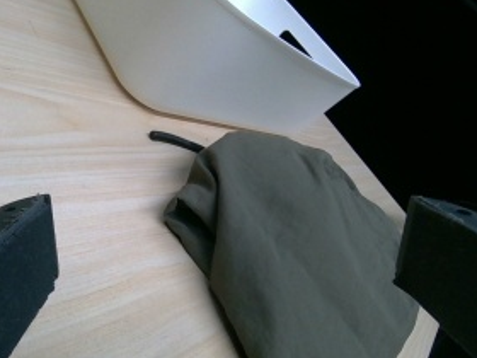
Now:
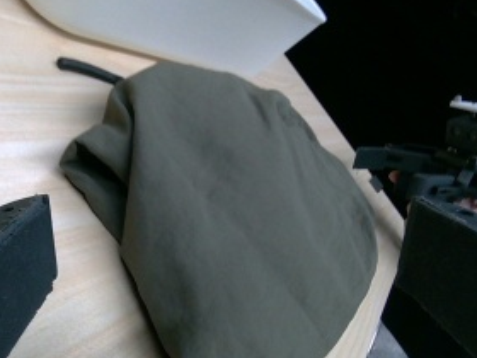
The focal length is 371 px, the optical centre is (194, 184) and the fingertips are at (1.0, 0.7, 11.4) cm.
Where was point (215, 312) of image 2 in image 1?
[288, 330]
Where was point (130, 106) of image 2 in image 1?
[213, 170]
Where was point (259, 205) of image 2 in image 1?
[315, 247]
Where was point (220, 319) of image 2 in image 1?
[292, 335]
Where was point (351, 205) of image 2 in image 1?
[393, 248]
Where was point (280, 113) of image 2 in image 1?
[325, 169]
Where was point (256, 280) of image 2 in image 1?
[317, 307]
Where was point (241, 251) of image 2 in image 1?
[304, 283]
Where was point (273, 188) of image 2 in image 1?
[325, 233]
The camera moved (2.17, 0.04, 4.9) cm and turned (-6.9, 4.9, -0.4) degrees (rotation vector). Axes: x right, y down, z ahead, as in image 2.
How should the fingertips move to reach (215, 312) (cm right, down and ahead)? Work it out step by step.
In image 1: (288, 330)
Lens distortion: small
Corrected for the turn = (288, 330) rotated by (6.9, -4.9, 0.4) degrees = (251, 279)
Disparity in x = 251 - 215 = 36 px
Pixels from centre = 251 - 194 = 57 px
Depth = (focal length × move right - pixels from centre × move ahead) / disparity = (371 × 2.17 - 57 × 4.9) / 36 = (805.07 - 279.3) / 36 = 525.77 / 36 = 14.6 cm
Right of the camera = (x - centre x) × depth / focal length = (215 - 194) × 14.6 / 371 = 0.8 cm
Down from the camera = (y - centre y) × depth / focal length = (312 - 184) × 14.6 / 371 = 5.0 cm
From the fingertips = (right, down, depth) - fingertips = (0.8, 5.0, 14.6) - (1.0, 0.7, 11.4) = (-0.2, 4.3, 3.2) cm
Would the fingertips close on that exact spot? no
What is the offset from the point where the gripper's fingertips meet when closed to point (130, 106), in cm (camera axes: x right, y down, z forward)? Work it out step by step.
In image 1: (213, 170)
Lens distortion: small
Corrected for the turn = (213, 170) rotated by (6.9, -4.9, 0.4) degrees = (182, 125)
Disparity in x = 182 - 130 = 52 px
Pixels from centre = 182 - 194 = -12 px
Depth = (focal length × move right - pixels from centre × move ahead) / disparity = (371 × 2.17 - (-12) × 4.9) / 52 = (805.07 - (-58.8)) / 52 = 863.87 / 52 = 16.6 cm
Right of the camera = (x - centre x) × depth / focal length = (130 - 194) × 16.6 / 371 = -2.9 cm
Down from the camera = (y - centre y) × depth / focal length = (106 - 184) × 16.6 / 371 = -3.5 cm
From the fingertips = (right, down, depth) - fingertips = (-2.9, -3.5, 16.6) - (1.0, 0.7, 11.4) = (-3.9, -4.2, 5.2) cm
Would the fingertips close on that exact spot? no
